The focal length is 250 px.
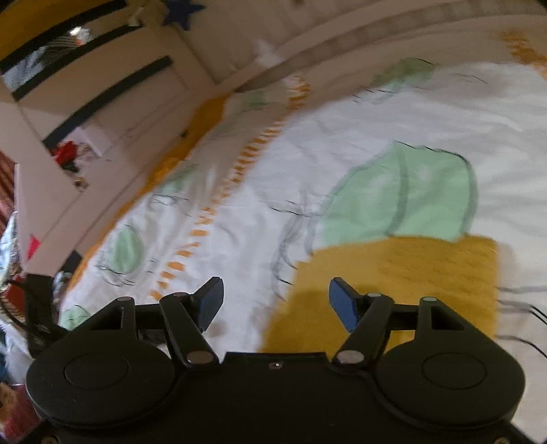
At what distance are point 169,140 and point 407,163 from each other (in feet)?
3.046

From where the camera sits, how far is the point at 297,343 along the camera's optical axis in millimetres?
225

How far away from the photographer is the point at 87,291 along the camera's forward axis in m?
0.479

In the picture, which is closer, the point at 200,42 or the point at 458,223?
the point at 458,223

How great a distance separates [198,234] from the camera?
53.0 centimetres

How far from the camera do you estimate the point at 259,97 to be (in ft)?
3.098

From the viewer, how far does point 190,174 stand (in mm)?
677

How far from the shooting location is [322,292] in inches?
10.09

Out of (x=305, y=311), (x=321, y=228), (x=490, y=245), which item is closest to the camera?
(x=490, y=245)

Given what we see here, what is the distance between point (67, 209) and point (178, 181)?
43.3 cm

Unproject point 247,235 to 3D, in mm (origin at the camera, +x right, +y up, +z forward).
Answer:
(-49, -18, 417)

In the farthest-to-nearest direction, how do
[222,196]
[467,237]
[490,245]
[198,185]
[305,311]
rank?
[198,185] → [222,196] → [305,311] → [467,237] → [490,245]

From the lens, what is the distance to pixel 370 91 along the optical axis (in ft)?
1.905

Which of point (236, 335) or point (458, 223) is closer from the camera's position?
point (458, 223)

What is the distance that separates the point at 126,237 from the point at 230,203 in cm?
30.3

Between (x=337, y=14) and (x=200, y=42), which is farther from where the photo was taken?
(x=200, y=42)

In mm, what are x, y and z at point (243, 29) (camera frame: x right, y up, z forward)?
(-140, 827, 845)

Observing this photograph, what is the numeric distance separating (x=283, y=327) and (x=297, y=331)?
1.8 cm

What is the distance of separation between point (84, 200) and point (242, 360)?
917 millimetres

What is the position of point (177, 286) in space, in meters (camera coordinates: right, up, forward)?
(-0.176, -0.111, 0.422)

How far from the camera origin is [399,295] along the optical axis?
0.663 feet

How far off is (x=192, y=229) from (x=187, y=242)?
4.2 cm

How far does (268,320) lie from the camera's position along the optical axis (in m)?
0.269
